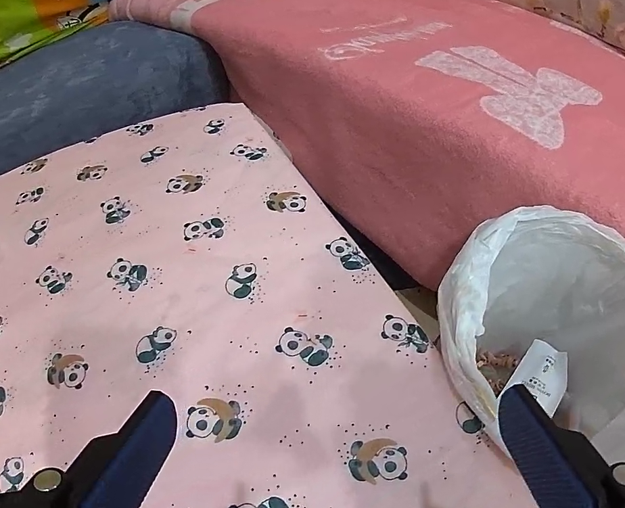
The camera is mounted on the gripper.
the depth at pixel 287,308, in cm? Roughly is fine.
Approx. 29 centimetres.

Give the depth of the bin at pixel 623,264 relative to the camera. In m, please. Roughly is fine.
Approx. 0.32 metres.

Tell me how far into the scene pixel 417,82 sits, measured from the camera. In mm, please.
Approx. 443 millimetres.

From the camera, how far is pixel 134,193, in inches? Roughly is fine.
Approx. 15 inches.

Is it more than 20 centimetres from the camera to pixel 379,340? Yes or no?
Yes.

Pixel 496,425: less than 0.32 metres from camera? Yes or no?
Yes.

